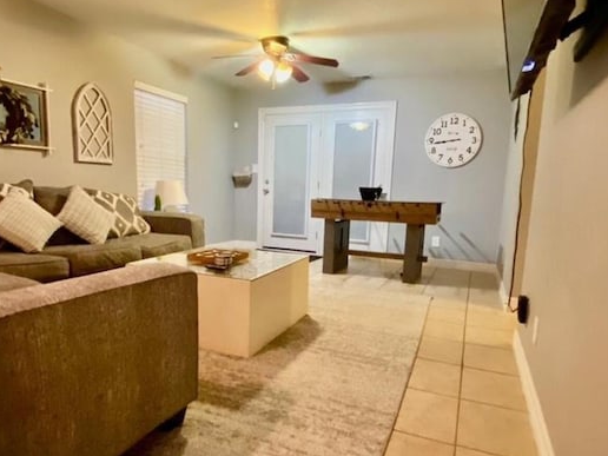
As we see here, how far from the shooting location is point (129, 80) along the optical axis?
13.8 feet

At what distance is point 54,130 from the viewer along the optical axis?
137 inches

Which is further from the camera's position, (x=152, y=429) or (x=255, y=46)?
(x=255, y=46)

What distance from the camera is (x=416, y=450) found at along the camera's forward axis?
143 centimetres

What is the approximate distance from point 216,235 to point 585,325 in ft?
17.0

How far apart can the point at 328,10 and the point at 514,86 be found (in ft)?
6.08

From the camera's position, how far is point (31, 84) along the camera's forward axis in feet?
10.7

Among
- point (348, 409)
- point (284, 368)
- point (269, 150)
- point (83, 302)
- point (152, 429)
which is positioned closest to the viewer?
point (83, 302)

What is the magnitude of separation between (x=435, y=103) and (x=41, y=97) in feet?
13.6

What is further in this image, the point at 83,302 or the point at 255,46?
the point at 255,46

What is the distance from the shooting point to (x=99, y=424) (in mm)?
1102

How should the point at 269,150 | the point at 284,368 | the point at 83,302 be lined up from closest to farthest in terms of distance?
the point at 83,302 < the point at 284,368 < the point at 269,150

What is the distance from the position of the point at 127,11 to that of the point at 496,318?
3806 millimetres

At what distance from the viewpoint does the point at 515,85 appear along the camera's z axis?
75.8 inches

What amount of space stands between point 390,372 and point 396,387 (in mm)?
145

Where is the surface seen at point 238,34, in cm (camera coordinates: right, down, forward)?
(-61, -180, 386)

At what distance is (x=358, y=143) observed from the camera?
5462mm

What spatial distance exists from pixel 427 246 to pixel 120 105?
3.89 meters

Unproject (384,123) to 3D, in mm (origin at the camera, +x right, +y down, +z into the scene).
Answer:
(1032, -1337, 5285)

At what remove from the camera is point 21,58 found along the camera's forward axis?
320 cm

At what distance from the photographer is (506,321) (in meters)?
2.90

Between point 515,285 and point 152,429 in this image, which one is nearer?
point 152,429

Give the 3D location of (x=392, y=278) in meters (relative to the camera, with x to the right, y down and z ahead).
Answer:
(0.92, 0.53, 4.17)
